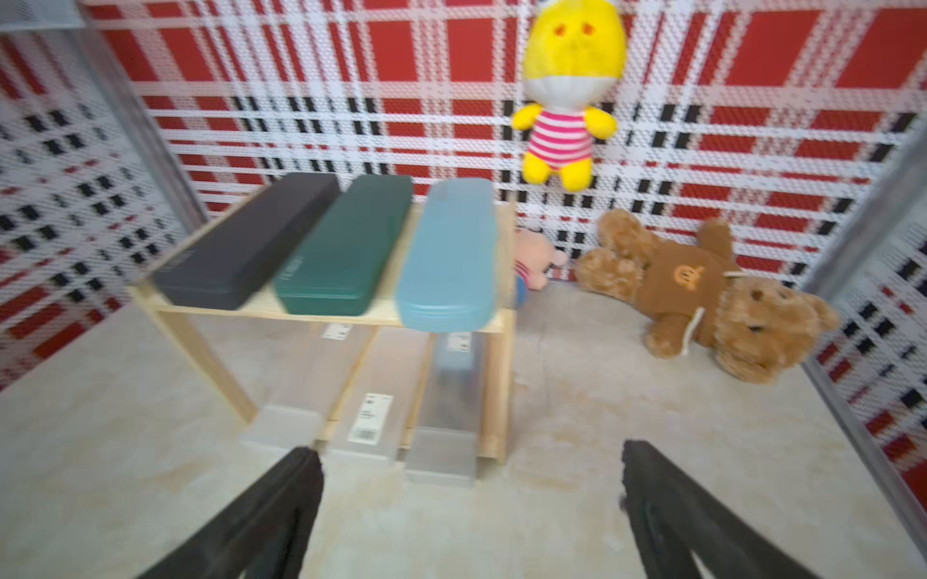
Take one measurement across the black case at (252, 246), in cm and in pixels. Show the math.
Real size ~ 19.0 cm
Edge pixels: (176, 304), (337, 183)
Size in the image = sqrt((337 - 176)**2 + (304 - 183)**2) = 201 px
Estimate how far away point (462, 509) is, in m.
0.348
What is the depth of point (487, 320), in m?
0.238
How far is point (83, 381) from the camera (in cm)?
48.3
